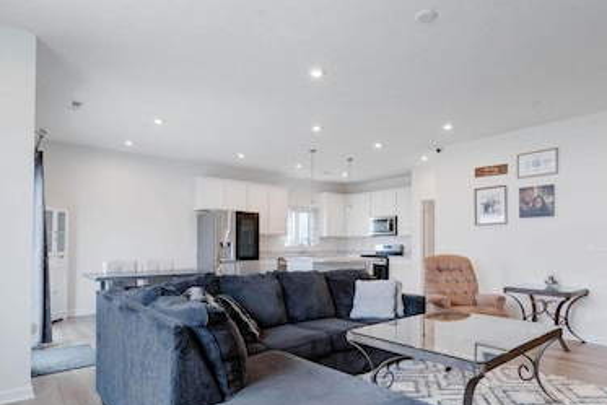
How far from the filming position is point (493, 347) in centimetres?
222

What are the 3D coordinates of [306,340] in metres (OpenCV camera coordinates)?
(0.03, 1.06, 2.81)

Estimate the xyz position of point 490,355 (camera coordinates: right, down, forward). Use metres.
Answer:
(1.06, 0.88, 2.09)

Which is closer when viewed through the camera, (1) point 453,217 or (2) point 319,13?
(2) point 319,13

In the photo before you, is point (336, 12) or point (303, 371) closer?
point (303, 371)

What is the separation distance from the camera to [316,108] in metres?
4.42

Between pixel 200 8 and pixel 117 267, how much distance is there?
401cm

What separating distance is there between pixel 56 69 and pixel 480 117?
440cm

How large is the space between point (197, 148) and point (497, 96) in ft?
14.1

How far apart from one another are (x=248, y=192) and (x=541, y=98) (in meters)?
5.01

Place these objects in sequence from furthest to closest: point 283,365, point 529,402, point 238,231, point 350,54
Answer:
point 238,231
point 350,54
point 529,402
point 283,365

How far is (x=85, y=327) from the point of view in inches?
200

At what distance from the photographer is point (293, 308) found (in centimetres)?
340

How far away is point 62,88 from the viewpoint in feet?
13.0

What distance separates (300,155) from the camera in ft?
22.0

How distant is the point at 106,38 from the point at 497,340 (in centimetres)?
348

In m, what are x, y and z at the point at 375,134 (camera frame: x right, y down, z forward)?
(0.99, -0.90, 5.40)

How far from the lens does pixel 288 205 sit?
8721 mm

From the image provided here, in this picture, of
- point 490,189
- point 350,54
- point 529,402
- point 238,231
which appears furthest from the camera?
point 238,231

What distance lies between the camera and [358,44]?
3.06 m

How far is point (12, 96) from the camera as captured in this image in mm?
2908

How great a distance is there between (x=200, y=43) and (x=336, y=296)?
2485 mm

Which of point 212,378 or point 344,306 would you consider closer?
point 212,378
